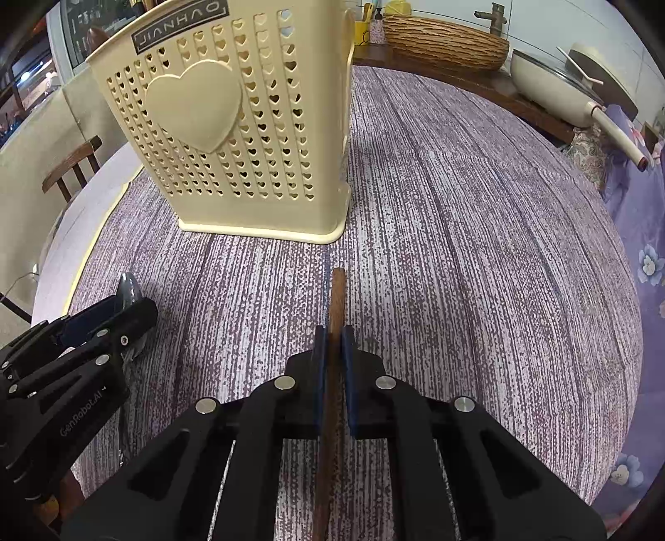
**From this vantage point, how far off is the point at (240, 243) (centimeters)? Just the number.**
16.6

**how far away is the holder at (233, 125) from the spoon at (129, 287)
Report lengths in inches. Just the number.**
4.7

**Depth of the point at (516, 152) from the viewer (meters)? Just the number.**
0.233

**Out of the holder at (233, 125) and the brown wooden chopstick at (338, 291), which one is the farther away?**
brown wooden chopstick

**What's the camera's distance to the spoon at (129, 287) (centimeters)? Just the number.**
12.6

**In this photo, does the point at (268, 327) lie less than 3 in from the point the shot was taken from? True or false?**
false

